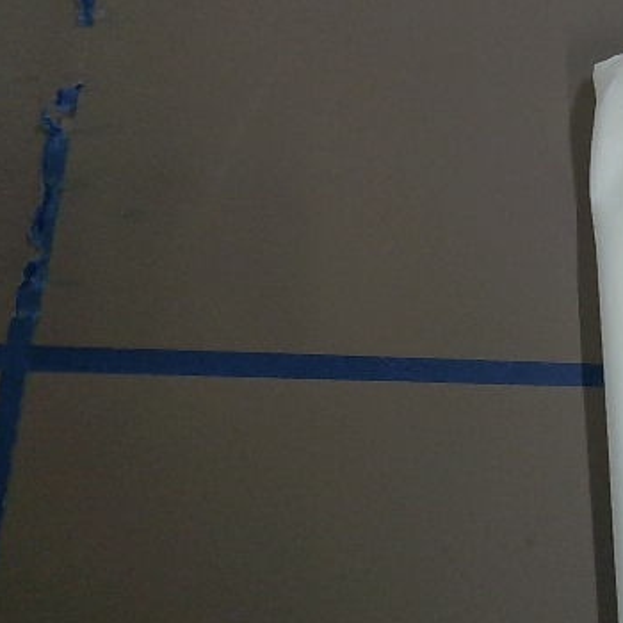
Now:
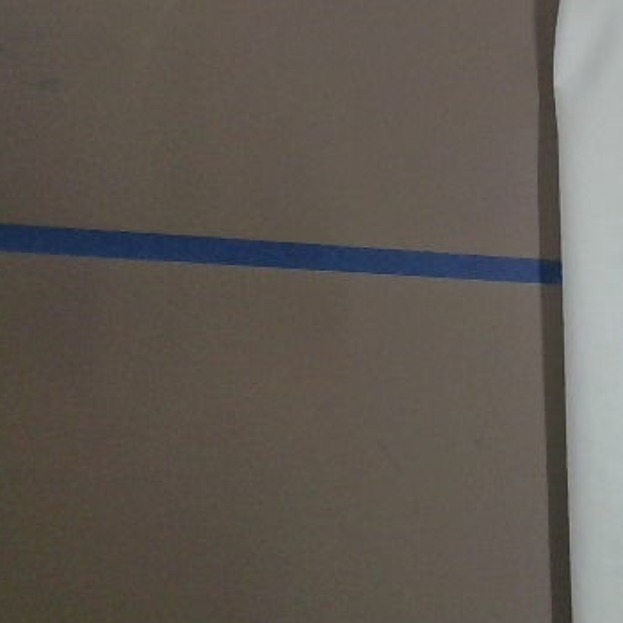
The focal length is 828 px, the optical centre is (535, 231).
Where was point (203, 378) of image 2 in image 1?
[277, 488]
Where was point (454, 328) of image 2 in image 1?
[506, 433]
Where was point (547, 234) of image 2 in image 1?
[588, 339]
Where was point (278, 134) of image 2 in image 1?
[340, 254]
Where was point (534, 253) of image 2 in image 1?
[577, 358]
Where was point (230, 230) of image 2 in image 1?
[299, 347]
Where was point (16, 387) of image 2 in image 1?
[107, 502]
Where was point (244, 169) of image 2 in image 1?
[310, 289]
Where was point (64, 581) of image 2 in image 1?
out of view
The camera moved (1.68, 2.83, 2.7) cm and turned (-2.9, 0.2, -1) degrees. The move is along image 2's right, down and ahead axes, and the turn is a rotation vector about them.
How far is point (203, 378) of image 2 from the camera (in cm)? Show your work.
In image 1: (277, 488)
Lens distortion: small
Without the rotation = (277, 488) rotated by (2.9, -0.2, 1) degrees = (273, 439)
Parallax in x = 273 - 203 = 70 px
Pixels from centre = 273 - 535 = -262 px
Depth = (focal length * move right - pixels from centre * move ahead) / parallax = (828 * 1.68 - (-262) * 2.7) / 70 = (1391.04 - (-707.4)) / 70 = 2098.44 / 70 = 30.0 cm
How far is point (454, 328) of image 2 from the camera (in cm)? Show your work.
In image 1: (506, 433)
Lens distortion: small
Without the rotation = (506, 433) rotated by (2.9, -0.2, 1) degrees = (500, 389)
Parallax in y = 389 - 328 = 61 px
Pixels from centre = 389 - 231 = 158 px
Depth = (focal length * move down - pixels from centre * move ahead) / parallax = (828 * 2.83 - 158 * 2.7) / 61 = (2343.24 - 426.6) / 61 = 1916.64 / 61 = 31.4 cm
